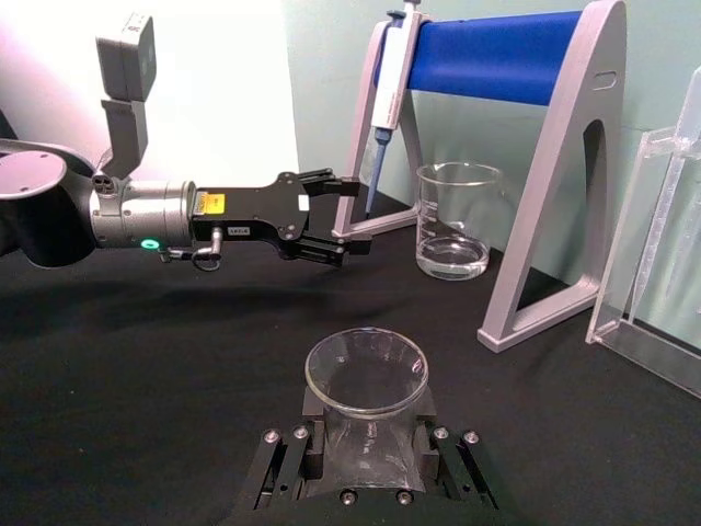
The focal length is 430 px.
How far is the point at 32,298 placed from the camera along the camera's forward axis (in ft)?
1.626

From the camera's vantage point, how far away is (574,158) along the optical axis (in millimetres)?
434

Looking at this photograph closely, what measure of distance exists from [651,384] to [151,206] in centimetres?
42.1

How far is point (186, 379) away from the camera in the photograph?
1.198ft

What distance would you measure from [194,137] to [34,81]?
31.0 cm

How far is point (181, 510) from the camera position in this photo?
263mm

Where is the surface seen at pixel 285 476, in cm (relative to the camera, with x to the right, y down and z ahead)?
(-1.7, 5.8, 11.8)

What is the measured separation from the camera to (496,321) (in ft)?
1.242

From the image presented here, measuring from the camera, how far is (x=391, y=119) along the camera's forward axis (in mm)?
475

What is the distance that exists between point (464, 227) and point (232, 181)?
0.755 m

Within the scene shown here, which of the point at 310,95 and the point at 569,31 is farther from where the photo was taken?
the point at 310,95

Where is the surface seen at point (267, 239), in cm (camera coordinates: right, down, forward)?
(-6.7, -2.0, 36.4)

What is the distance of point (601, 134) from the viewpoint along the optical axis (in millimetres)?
343

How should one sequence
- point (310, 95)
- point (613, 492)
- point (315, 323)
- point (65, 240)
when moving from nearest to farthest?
1. point (613, 492)
2. point (65, 240)
3. point (315, 323)
4. point (310, 95)

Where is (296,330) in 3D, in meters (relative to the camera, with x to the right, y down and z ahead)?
(-0.050, 0.066, 0.422)

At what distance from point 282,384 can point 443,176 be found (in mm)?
311

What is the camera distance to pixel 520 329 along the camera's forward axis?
38.8cm

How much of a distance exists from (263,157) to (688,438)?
0.981m

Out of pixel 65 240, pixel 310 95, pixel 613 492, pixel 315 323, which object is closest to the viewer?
pixel 613 492

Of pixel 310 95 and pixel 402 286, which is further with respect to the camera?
pixel 310 95

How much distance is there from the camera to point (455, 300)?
459 millimetres

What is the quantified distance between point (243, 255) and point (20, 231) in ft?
0.883

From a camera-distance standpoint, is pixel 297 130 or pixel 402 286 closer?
pixel 402 286
